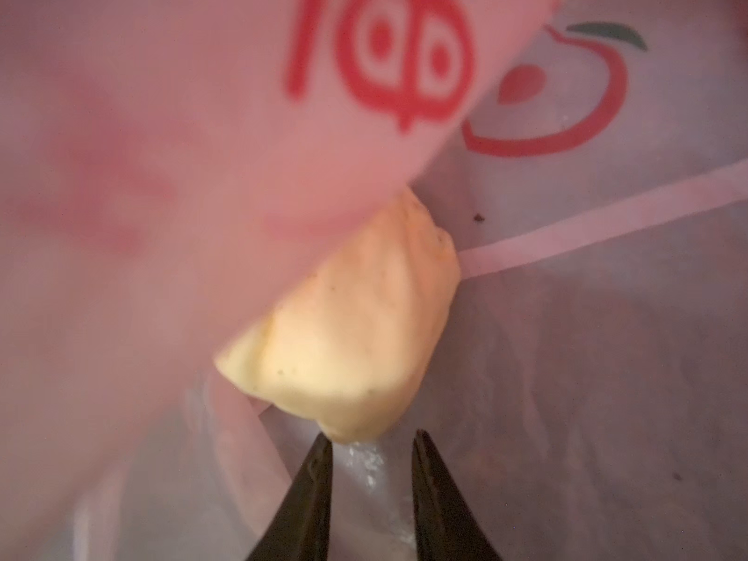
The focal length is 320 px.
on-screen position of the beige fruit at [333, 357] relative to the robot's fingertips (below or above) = above
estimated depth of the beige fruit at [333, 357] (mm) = 78
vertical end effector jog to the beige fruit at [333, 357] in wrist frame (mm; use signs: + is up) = +35
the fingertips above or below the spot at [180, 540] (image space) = above
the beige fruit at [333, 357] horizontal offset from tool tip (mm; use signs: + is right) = -7
